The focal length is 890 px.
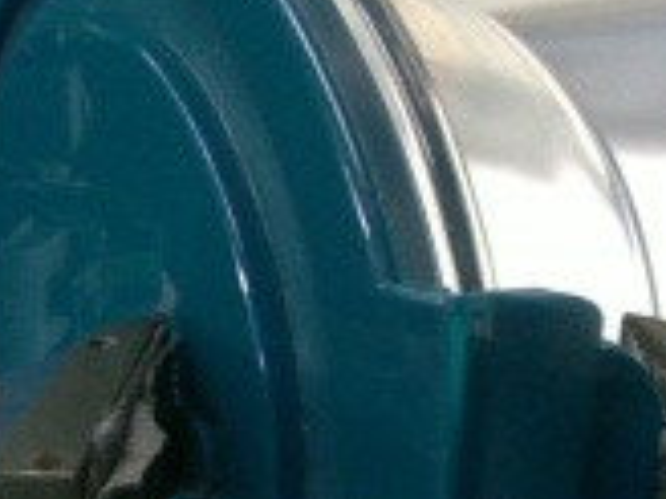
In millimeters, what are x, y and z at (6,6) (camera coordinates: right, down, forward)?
(-61, -45, 168)

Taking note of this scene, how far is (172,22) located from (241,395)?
46mm

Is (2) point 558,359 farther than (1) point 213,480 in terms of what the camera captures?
No

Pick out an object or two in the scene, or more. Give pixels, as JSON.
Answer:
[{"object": "lid", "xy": [131, 152]}]

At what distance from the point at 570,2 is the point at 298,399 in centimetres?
22.5

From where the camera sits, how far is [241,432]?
0.093 meters

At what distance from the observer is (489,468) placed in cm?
7.3

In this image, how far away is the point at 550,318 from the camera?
7.5 cm

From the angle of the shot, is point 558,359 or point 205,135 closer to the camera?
point 558,359

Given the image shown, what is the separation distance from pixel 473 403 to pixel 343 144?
2.6 cm

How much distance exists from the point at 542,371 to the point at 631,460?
17 millimetres

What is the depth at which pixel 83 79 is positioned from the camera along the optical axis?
13.4 centimetres

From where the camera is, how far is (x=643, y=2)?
0.859 feet

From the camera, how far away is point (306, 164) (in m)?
0.085

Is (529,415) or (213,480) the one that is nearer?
(529,415)

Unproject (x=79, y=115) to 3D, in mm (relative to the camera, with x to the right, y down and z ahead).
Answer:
(-38, -20, 135)

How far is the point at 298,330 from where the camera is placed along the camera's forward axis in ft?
0.286

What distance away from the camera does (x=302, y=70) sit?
8.6 cm
